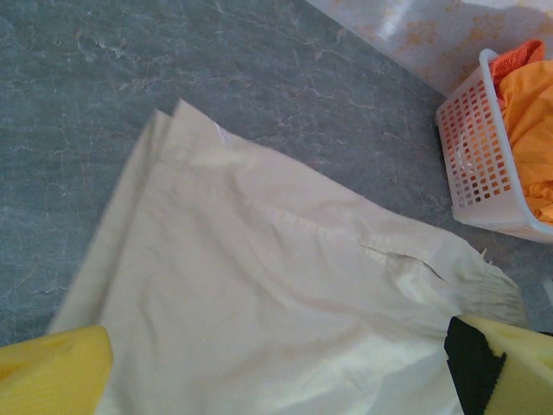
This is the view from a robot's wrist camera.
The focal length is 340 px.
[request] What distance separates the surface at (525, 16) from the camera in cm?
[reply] 49.7 centimeters
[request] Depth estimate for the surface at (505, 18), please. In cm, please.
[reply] 50.0 centimeters
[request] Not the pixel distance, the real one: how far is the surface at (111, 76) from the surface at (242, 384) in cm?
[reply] 26.7 centimeters
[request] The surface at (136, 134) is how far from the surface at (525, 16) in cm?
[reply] 57.5 centimeters
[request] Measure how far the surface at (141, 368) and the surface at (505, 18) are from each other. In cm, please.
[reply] 64.3 centimeters
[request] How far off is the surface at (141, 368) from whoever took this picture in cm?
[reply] 22.1 centimeters
